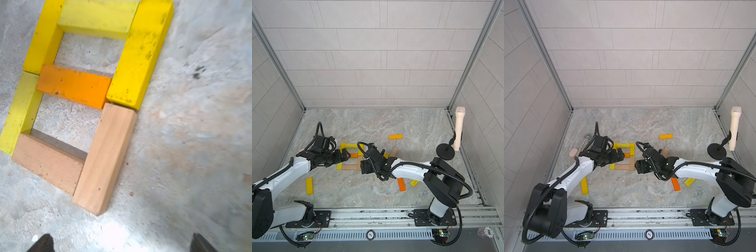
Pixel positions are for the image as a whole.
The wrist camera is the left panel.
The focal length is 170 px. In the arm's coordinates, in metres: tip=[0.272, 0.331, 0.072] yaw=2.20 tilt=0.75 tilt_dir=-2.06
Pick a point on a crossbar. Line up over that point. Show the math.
Crossbar: at (74, 89)
Spot straight below the gripper: (145, 218)
Error right in the image ≈ -0.066 m
Error up in the image ≈ 0.113 m
Image right, in the arm's axes = (cos(yaw), sin(yaw)) = (cos(2.20), sin(2.20)) = (-0.589, 0.808)
Image up, in the arm's axes = (-sin(yaw), cos(yaw)) = (-0.808, -0.589)
Move = error right * image right + error up * image up = -0.066 * (-0.589, 0.808) + 0.113 * (-0.808, -0.589) = (-0.052, -0.120) m
New position = tip + move = (0.272, 0.331) + (-0.052, -0.120) = (0.220, 0.211) m
Distance to move = sqrt((-0.052)^2 + (-0.120)^2) = 0.131 m
Lined up to begin with (within 0.02 m)? 0.131 >= 0.02, so no
